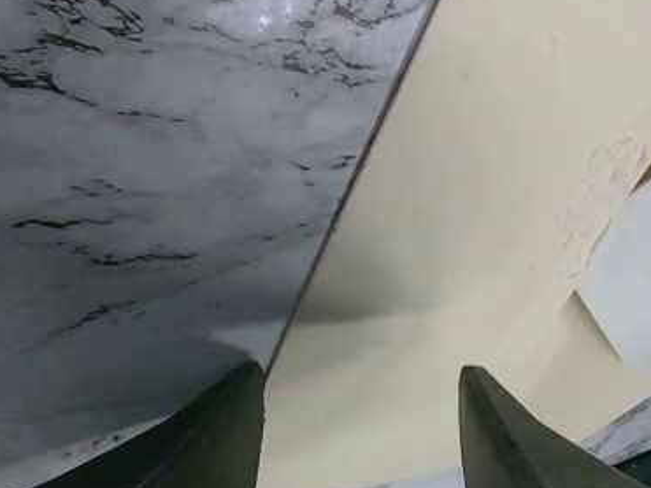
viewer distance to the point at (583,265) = 192 millimeters
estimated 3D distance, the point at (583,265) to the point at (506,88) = 78 millimeters
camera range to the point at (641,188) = 180 millimeters
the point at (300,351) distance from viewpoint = 155 millimeters
